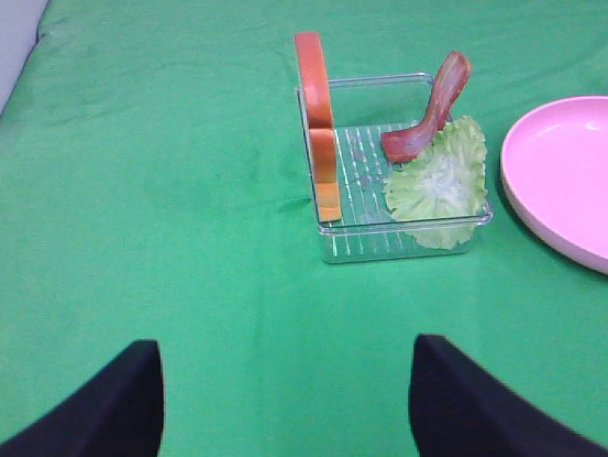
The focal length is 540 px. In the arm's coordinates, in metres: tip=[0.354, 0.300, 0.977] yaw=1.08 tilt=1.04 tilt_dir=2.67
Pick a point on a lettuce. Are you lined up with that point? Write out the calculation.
Lettuce: pixel (441, 184)
Where the gripper would land, going straight down: below the image
Error right in the image ≈ 0.136 m
Error up in the image ≈ 0.278 m
Image right, in the arm's axes = (cos(yaw), sin(yaw)) = (cos(1.08), sin(1.08)) = (0.471, 0.882)
Image up, in the arm's axes = (-sin(yaw), cos(yaw)) = (-0.882, 0.471)
Move = error right × image right + error up × image up = 0.136 × (0.471, 0.882) + 0.278 × (-0.882, 0.471) = (-0.181, 0.251) m
Target = tip + move = (0.354, 0.300) + (-0.181, 0.251) = (0.173, 0.551) m
Distance to move = √((-0.181)² + 0.251²) = 0.309 m
Lined up (within 0.02 m)? 0.309 ≥ 0.02, so no
